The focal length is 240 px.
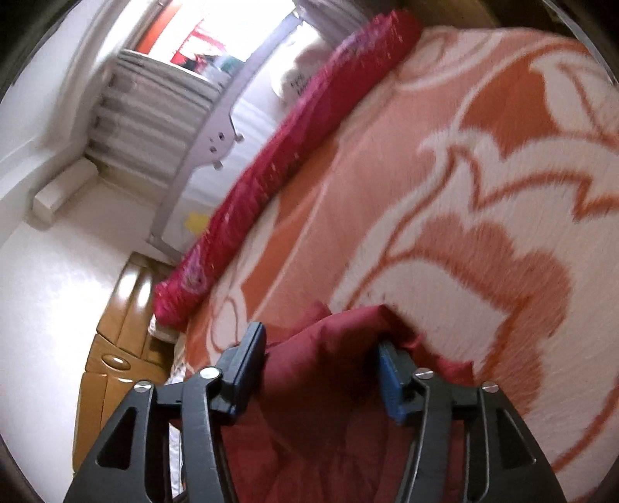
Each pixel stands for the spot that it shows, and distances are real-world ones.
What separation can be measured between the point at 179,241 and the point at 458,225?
178.4 centimetres

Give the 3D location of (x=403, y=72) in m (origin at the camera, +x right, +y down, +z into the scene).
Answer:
(0.237, -0.514, 0.442)

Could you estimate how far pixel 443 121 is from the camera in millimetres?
282

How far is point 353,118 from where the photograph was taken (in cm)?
55.4

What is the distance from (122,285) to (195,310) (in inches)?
31.08

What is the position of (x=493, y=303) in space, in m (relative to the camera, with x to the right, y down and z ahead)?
(0.156, 0.033, 0.163)

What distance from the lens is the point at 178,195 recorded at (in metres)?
1.320

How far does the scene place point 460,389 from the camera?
2.57 inches

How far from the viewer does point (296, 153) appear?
674mm

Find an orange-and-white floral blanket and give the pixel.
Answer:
(483, 193)

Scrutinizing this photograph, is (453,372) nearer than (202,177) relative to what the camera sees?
Yes

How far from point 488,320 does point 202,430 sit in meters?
0.213

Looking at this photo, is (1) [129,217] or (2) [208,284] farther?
(1) [129,217]

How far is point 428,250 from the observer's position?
243 mm

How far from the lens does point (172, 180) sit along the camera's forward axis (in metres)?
1.236

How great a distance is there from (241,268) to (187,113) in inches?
65.45

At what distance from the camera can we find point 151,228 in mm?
1444

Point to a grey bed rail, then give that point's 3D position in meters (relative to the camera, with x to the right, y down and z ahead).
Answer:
(217, 128), at (-0.537, -0.759, 1.076)

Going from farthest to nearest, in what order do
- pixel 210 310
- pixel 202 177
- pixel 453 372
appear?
pixel 202 177, pixel 210 310, pixel 453 372

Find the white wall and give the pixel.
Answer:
(58,309)
